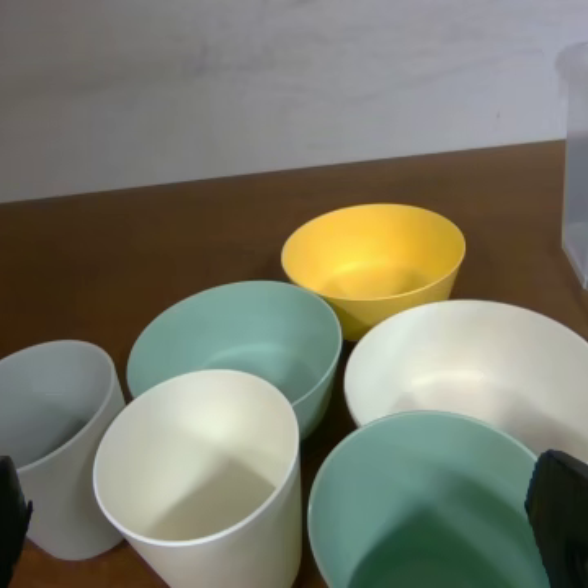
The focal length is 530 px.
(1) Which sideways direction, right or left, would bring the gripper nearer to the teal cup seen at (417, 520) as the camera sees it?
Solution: Right
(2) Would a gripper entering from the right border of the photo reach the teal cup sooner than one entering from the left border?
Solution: Yes
